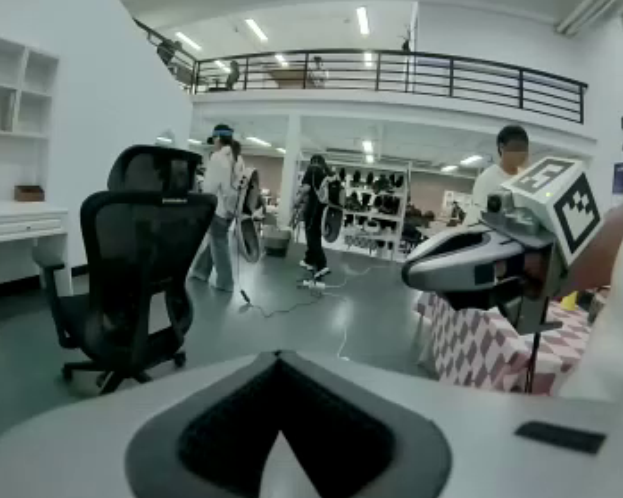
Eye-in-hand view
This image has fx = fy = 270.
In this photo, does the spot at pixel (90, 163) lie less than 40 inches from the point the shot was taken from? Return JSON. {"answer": false}
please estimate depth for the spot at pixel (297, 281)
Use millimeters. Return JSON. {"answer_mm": 3242}
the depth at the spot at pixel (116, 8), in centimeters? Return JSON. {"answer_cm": 156.0}
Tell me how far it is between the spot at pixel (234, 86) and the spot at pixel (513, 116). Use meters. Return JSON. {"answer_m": 5.860}
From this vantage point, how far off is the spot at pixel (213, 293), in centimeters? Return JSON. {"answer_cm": 253.9}
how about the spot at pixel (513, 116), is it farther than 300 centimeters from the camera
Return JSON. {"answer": true}
